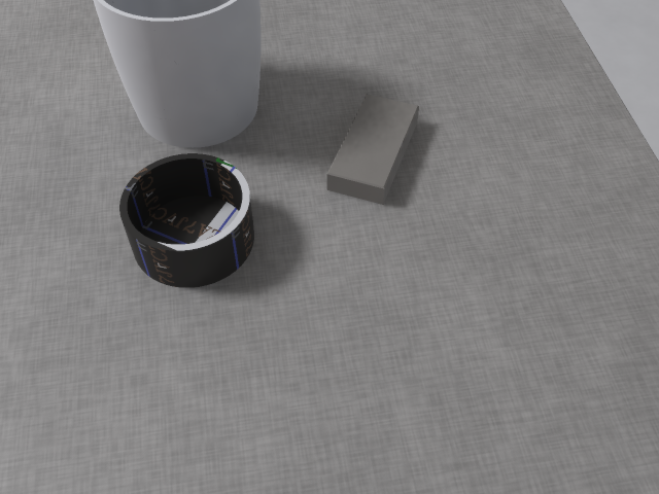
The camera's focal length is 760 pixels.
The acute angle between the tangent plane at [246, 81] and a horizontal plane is 84 deg.
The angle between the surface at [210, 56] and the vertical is 2 deg.
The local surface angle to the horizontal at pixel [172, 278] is 89 deg.
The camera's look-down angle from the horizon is 52 deg.
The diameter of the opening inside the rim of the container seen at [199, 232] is 5.9cm.
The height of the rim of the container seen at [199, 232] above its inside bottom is 3.0cm.
